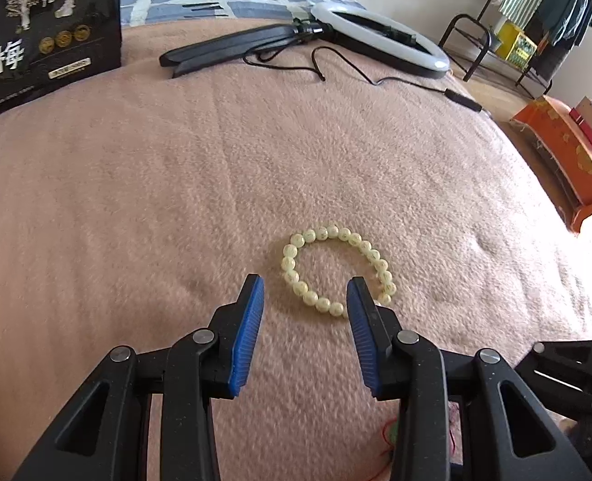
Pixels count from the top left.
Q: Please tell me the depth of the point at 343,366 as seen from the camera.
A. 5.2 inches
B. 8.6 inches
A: A
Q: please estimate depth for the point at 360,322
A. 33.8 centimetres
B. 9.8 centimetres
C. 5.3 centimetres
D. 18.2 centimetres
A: B
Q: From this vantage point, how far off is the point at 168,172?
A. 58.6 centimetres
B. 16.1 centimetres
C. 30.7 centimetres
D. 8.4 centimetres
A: B
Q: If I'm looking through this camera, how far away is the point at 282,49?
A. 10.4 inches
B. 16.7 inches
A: A
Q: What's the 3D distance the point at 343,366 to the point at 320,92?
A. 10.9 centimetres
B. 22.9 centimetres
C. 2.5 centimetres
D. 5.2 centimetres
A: B
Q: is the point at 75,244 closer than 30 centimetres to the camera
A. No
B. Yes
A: B
